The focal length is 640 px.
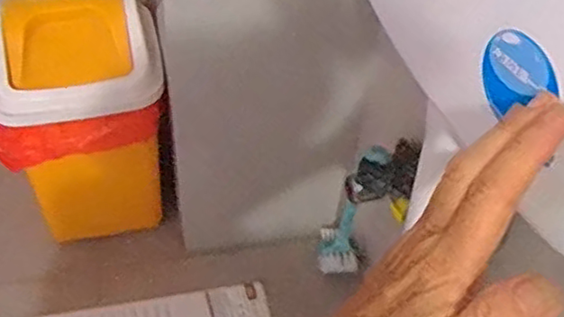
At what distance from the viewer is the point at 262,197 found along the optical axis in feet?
3.132

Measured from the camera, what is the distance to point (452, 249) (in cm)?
27.9

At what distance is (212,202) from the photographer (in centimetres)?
95.6

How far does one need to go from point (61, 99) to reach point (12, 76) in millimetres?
68

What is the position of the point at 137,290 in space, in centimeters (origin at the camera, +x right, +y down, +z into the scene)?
(-22.5, 20.5, 99.0)

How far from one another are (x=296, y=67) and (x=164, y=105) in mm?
179

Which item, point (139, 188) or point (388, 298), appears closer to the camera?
point (388, 298)

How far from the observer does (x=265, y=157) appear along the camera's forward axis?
3.008 ft

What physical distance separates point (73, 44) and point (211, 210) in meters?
0.327

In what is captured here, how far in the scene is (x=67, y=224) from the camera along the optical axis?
979mm

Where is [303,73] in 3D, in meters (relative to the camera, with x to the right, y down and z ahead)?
(0.026, -0.109, 0.819)

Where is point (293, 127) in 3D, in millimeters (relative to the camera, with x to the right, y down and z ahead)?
(15, -43, 886)

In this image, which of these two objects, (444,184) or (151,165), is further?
(151,165)

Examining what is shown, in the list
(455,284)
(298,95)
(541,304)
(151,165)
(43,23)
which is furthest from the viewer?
(151,165)

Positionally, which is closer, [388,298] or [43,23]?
[388,298]

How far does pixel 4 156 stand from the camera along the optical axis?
2.648ft

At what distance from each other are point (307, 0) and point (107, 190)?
1.462 ft

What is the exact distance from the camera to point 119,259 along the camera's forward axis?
0.988 m

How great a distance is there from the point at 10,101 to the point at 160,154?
0.848ft

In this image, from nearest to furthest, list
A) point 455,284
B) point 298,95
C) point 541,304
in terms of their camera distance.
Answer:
point 541,304, point 455,284, point 298,95

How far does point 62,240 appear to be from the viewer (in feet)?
3.228

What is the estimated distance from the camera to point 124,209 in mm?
980

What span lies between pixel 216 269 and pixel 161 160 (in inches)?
7.81
